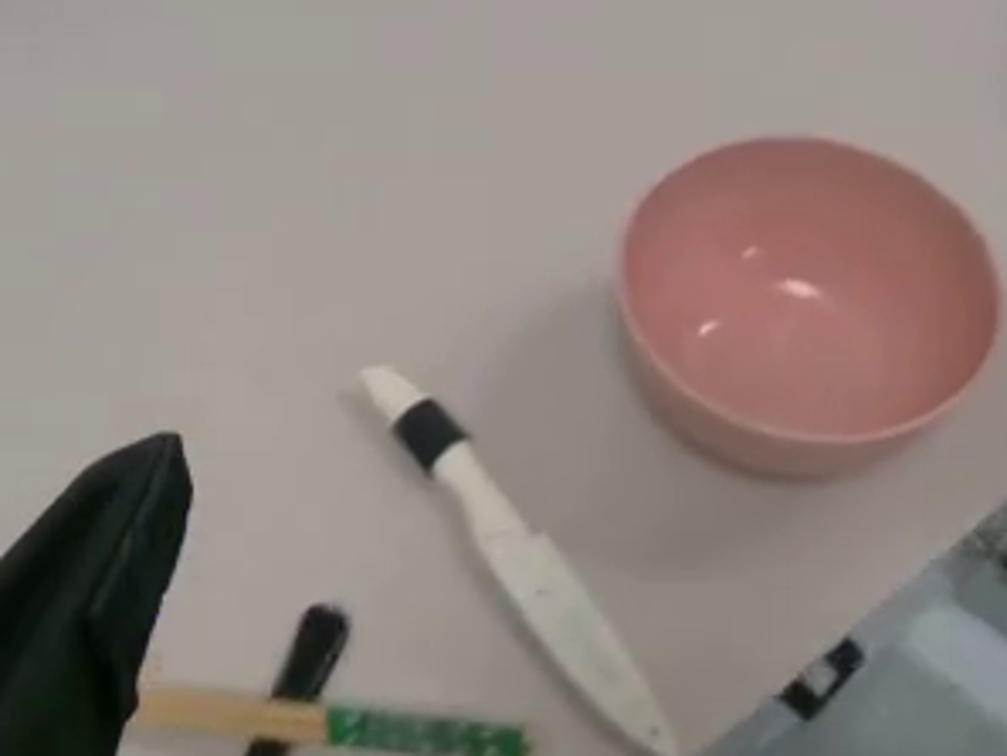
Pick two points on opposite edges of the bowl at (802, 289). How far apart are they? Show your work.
True size ≈ 14.2 cm
Edges: (710, 150), (898, 432)
Size in the image = √((898 − 710)² + (432 − 150)²) = 339 px
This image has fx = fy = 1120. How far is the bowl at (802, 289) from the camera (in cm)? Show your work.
Depth = focal length × true size ÷ size in the image = 1120 × 14.2 ÷ 339 = 46.9 cm
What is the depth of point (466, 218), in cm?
53.7
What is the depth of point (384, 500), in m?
0.46
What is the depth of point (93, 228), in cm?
53.5
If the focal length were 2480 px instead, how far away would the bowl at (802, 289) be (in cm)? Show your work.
Depth = focal length × true size ÷ size in the image = 2480 × 14.2 ÷ 339 = 103.9 cm
